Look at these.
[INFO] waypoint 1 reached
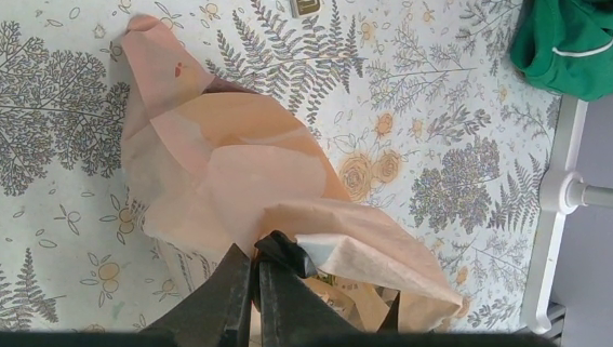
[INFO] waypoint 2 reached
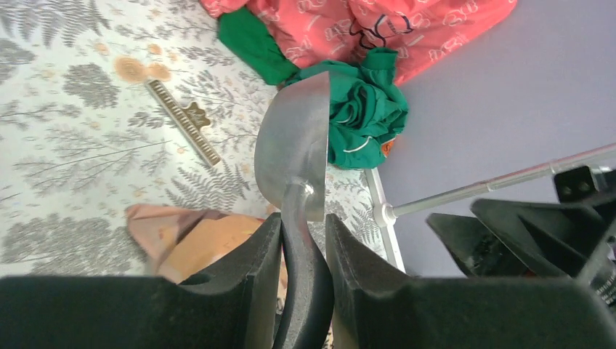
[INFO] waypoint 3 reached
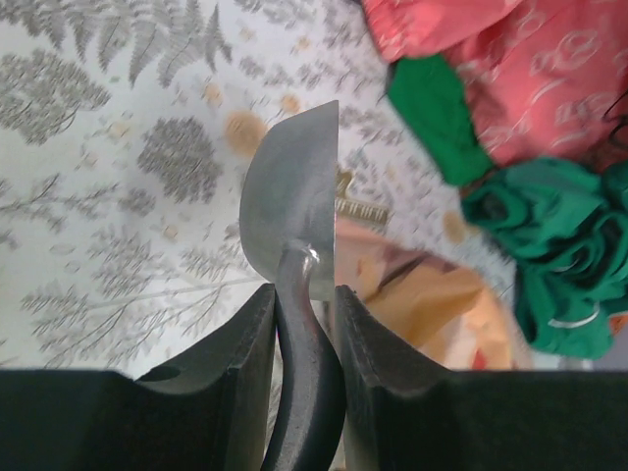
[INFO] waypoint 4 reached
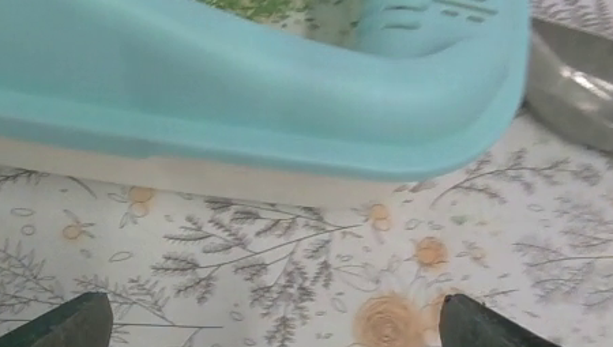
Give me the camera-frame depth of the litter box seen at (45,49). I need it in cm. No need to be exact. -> 22 centimetres.
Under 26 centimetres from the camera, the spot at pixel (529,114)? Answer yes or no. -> No.
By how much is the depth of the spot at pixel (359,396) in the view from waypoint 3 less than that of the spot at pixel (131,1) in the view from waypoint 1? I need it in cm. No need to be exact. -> 19 centimetres.
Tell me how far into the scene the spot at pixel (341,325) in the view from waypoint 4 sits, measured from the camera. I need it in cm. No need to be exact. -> 31 centimetres.
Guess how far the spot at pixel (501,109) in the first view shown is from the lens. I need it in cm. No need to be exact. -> 53 centimetres.
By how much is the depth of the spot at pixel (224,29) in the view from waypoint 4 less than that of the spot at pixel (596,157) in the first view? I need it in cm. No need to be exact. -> 45 centimetres.
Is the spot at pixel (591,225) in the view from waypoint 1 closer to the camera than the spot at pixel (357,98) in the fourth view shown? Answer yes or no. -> No.
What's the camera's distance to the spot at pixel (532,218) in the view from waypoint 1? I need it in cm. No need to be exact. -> 62 centimetres.
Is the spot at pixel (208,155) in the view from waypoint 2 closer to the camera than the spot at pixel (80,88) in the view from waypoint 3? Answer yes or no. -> No.
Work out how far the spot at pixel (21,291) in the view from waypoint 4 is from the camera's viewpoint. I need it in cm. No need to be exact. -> 28 centimetres.
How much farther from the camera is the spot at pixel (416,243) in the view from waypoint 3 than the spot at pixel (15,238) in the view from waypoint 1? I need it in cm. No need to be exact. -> 19 centimetres.
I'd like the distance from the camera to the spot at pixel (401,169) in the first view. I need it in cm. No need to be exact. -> 44 centimetres.
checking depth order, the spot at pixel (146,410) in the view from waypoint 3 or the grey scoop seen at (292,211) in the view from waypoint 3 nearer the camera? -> The spot at pixel (146,410) in the view from waypoint 3.
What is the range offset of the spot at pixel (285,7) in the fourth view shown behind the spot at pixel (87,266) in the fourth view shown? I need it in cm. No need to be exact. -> 11 centimetres.
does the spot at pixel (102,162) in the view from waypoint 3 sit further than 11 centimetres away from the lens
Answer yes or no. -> Yes.
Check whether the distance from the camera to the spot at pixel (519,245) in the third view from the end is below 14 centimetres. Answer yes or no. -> No.
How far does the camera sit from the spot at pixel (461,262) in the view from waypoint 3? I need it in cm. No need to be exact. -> 47 centimetres.
